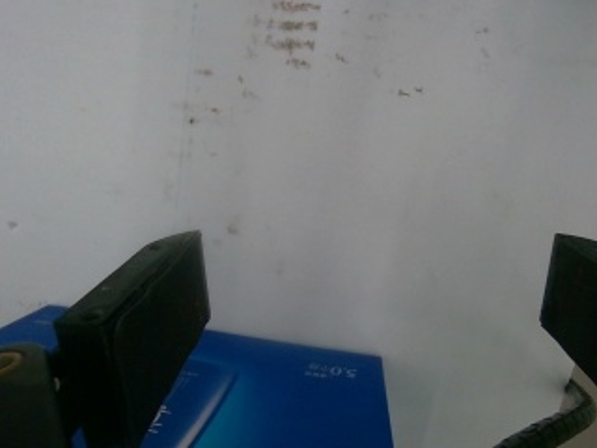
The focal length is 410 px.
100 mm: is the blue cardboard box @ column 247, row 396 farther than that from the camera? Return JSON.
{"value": true}
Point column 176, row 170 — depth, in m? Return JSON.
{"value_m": 0.278}
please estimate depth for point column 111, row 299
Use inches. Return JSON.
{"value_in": 2.8}
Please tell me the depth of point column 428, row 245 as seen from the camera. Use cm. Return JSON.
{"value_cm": 26.7}
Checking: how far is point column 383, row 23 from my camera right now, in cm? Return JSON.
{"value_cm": 24.4}
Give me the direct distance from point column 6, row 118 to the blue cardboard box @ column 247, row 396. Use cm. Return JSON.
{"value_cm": 24.1}
